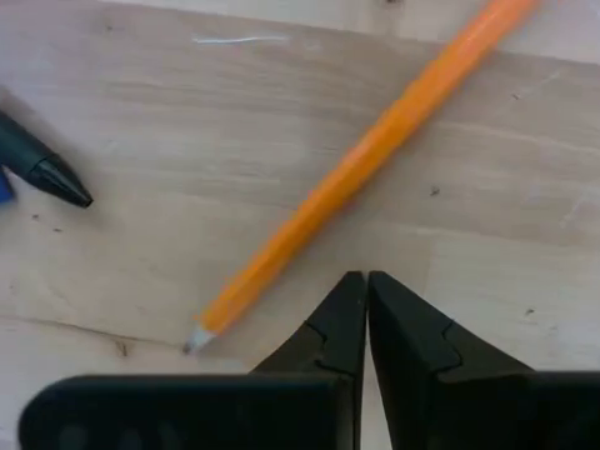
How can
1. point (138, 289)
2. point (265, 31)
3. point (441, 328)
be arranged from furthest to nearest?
point (138, 289), point (265, 31), point (441, 328)

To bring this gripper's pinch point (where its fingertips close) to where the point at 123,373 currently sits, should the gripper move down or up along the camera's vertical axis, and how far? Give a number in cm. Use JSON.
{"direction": "down", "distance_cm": 2.7}

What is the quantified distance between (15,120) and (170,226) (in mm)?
46

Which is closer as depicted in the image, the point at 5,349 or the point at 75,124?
the point at 75,124

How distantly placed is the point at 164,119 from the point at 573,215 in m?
0.11

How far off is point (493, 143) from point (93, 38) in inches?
3.96

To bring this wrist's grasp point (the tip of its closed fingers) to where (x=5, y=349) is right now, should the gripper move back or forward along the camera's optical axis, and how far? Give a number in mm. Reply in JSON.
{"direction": "forward", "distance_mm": 21}

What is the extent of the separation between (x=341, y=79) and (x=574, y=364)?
10.4 centimetres

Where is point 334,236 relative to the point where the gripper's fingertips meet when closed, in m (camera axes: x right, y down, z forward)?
(-0.011, -0.015, 0.001)

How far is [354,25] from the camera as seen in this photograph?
0.09 metres

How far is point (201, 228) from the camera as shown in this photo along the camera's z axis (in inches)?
4.39

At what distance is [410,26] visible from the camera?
0.09m

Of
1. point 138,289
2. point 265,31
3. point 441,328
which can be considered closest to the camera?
point 441,328

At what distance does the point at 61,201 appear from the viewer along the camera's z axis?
11.4 cm

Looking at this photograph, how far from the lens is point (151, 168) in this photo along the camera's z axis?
4.28 inches

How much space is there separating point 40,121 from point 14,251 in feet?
0.12

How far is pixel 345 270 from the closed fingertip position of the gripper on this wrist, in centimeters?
1.0

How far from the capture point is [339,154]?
0.10 m

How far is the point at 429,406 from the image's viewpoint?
61 mm

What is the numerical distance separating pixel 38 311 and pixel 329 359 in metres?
0.10

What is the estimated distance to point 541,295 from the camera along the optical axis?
0.348 ft

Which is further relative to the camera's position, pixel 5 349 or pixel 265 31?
pixel 5 349

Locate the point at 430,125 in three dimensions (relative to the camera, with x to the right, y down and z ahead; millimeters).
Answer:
(32, -25, 98)

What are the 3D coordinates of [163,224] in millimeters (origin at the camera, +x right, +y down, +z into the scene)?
(-36, 0, 113)

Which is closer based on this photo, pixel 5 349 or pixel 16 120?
pixel 16 120

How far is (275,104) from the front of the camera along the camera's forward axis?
0.330ft

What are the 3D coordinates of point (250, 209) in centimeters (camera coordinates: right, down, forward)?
(-1.3, -0.4, 10.9)
